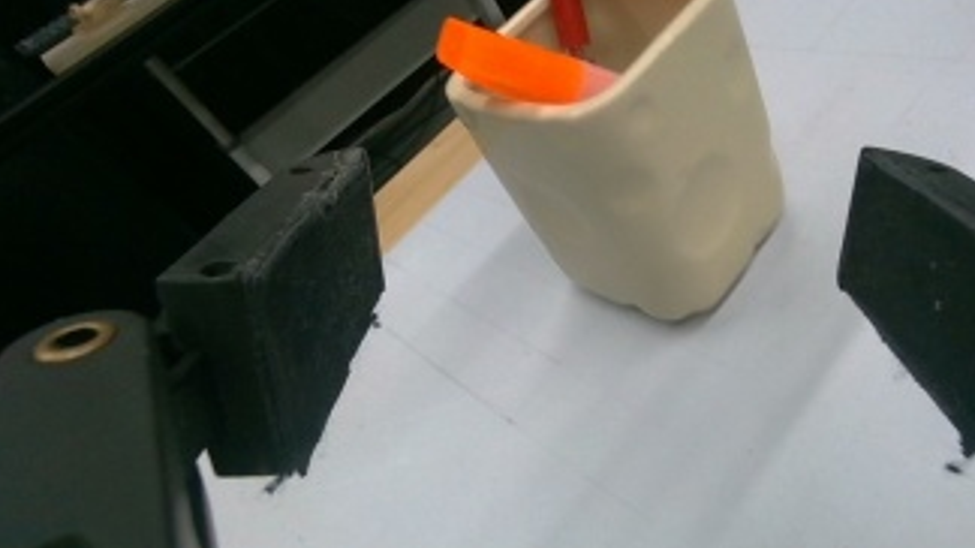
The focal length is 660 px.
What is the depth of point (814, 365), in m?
0.221
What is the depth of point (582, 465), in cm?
23.0
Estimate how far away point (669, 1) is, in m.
0.229
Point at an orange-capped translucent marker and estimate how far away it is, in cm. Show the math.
Location: (519, 70)
Opposite edges: (514, 97), (531, 45)
Apparent span = √((531 − 514)² + (97 − 45)²) = 55 px
Physical span ≈ 1.6 cm
Distance = focal length × physical span ÷ apparent span = 660 × 1.6 ÷ 55 = 19.2 cm
